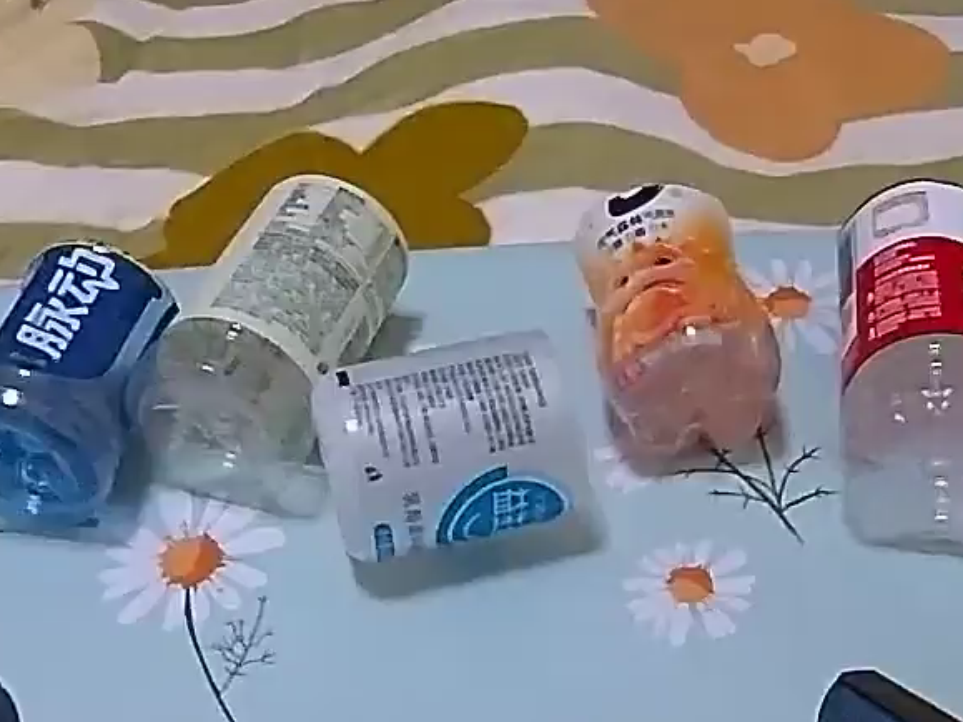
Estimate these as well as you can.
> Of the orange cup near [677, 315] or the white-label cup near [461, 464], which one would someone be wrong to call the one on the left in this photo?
the orange cup
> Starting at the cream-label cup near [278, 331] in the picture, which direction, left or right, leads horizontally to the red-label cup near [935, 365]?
right
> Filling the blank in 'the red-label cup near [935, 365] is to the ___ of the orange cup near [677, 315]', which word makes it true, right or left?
right
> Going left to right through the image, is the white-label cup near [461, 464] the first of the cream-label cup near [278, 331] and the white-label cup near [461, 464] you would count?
no
